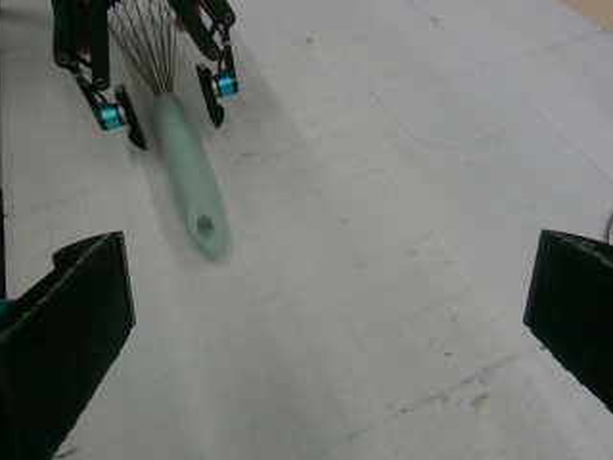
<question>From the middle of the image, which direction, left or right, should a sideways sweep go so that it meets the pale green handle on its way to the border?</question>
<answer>left</answer>
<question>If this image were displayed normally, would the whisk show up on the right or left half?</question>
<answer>left</answer>
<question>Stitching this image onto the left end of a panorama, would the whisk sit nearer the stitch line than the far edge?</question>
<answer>no</answer>
